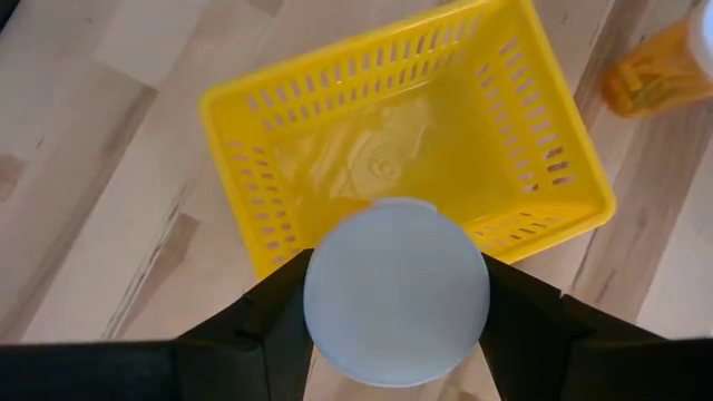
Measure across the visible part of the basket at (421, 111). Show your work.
Real size ≈ 15.1 cm
Edges: (238, 219), (571, 100)
Size in the image = √((571 - 238)² + (219 - 100)²) = 354 px
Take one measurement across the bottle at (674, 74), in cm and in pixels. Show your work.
Real size ≈ 3.8 cm
Edges: (650, 39), (692, 101)
Size in the image = √((692 - 650)² + (101 - 39)²) = 75 px
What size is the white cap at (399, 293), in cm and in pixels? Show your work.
Real size ≈ 4.3 cm
Edges: (325, 356), (467, 237)
Size in the image = √((467 - 325)² + (356 - 237)²) = 185 px
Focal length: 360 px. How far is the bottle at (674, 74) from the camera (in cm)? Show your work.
Distance from the camera = focal length × real size / size in the image = 360 × 3.8 / 75 = 18.2 cm
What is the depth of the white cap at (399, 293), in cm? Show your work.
Distance from the camera = focal length × real size / size in the image = 360 × 4.3 / 185 = 8.4 cm
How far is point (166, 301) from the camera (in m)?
0.198
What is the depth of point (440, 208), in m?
0.207
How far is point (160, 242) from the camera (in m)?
0.200
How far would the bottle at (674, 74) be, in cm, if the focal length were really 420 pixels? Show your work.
Distance from the camera = focal length × real size / size in the image = 420 × 3.8 / 75 = 21.3 cm
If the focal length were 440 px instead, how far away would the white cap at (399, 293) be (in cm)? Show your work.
Distance from the camera = focal length × real size / size in the image = 440 × 4.3 / 185 = 10.2 cm
